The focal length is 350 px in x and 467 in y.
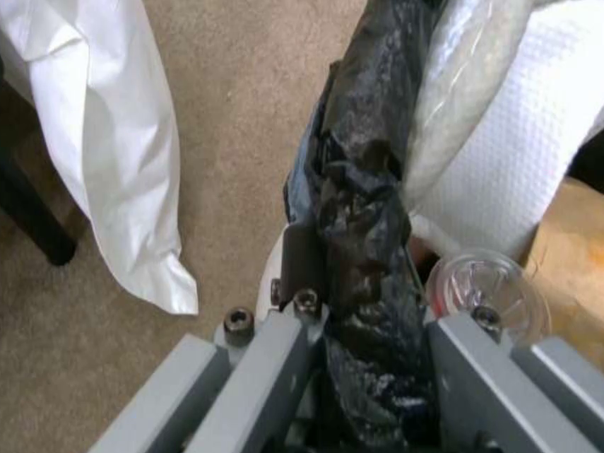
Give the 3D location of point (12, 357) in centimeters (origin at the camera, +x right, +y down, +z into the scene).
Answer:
(-27.1, 9.2, 32.3)

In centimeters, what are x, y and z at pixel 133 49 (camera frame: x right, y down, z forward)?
(-12.0, -9.4, 24.4)

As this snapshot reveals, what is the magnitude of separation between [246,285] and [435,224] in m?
0.244

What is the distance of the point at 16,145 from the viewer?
0.391 meters

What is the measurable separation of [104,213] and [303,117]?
0.289 m

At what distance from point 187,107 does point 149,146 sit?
0.187 m

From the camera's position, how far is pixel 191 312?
1.161 feet

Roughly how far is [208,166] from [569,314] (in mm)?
375

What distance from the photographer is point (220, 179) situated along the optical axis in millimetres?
431

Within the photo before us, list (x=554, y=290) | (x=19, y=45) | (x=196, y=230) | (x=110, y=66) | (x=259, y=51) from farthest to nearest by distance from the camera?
(x=259, y=51) → (x=196, y=230) → (x=110, y=66) → (x=19, y=45) → (x=554, y=290)

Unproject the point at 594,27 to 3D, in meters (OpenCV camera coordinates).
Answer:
(0.118, -0.060, 0.136)

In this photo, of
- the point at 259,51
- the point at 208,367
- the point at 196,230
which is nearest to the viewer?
the point at 208,367

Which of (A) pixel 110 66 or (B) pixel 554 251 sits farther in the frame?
(A) pixel 110 66

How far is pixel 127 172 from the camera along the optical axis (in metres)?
0.278

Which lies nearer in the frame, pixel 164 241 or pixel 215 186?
pixel 164 241

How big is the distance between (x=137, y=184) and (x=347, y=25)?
16.43 inches

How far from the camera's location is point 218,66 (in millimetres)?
488

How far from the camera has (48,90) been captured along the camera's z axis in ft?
0.713

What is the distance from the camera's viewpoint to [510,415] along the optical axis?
0.067 metres

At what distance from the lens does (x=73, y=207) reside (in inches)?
15.06

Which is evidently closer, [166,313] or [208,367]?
[208,367]

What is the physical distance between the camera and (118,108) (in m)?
0.249

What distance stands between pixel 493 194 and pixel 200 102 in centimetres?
38.6
